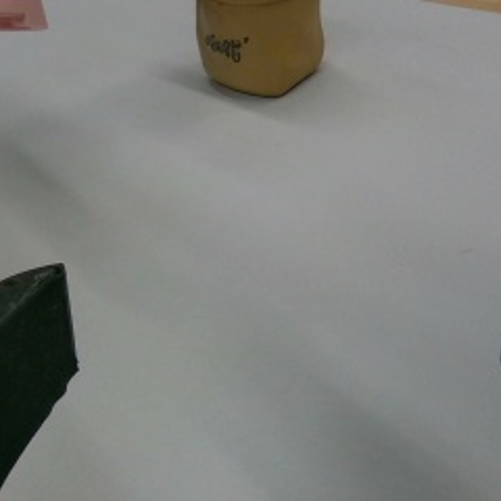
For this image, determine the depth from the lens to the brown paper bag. 26.5 centimetres.
